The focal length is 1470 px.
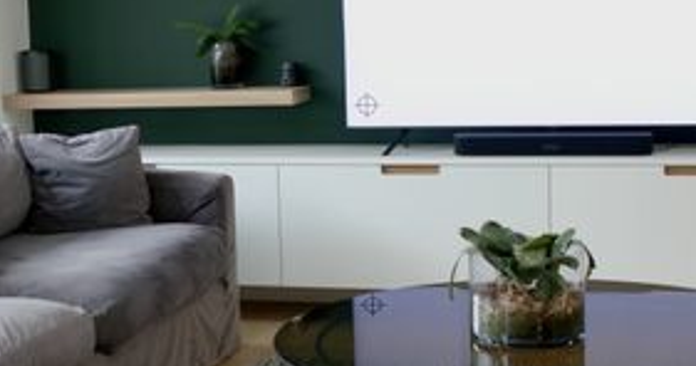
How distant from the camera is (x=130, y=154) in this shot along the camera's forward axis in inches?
176

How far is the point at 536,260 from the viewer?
2886 mm

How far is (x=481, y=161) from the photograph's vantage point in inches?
199

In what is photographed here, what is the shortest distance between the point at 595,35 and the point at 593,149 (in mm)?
396

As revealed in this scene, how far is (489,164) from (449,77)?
379 millimetres

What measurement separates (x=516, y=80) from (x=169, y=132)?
1406 millimetres

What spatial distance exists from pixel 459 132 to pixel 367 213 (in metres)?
0.49

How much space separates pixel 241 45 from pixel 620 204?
154 centimetres

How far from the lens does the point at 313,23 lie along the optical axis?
5.53 meters

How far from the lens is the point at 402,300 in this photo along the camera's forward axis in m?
3.38

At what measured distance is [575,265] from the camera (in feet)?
9.66

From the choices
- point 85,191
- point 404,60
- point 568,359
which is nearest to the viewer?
point 568,359

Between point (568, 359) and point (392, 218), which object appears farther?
point (392, 218)

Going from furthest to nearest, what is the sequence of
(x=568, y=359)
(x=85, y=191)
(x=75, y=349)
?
(x=85, y=191) → (x=75, y=349) → (x=568, y=359)

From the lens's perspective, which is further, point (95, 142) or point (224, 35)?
point (224, 35)

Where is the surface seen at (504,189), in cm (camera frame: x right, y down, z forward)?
(53, 2, 506)

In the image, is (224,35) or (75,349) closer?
(75,349)

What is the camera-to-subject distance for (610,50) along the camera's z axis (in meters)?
5.12

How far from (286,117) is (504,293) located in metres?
2.82

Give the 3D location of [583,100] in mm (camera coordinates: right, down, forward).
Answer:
(806, -285, 5155)

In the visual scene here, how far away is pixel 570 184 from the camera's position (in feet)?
16.4

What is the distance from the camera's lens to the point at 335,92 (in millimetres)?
5552

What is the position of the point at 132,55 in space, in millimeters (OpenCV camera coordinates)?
(-840, -498, 5717)
